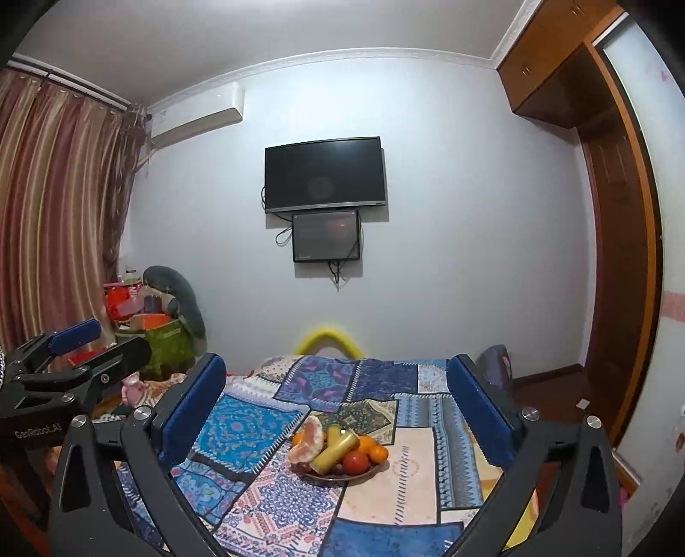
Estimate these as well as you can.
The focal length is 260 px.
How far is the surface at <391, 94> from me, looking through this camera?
about 4.7 feet
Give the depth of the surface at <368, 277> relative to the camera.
about 5.2 feet
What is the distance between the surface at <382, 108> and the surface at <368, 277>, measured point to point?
about 3.7 feet
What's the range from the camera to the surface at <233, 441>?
about 1.6 feet
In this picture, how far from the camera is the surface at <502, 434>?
about 0.2 feet
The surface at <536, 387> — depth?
about 4.7 feet
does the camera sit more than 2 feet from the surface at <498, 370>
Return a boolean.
true
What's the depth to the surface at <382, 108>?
about 4.8 feet
